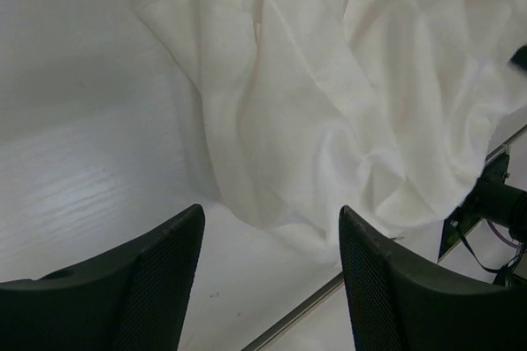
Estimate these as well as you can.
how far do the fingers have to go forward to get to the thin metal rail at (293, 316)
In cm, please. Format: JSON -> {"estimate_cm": 3}
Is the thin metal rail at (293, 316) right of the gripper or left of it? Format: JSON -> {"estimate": "right"}
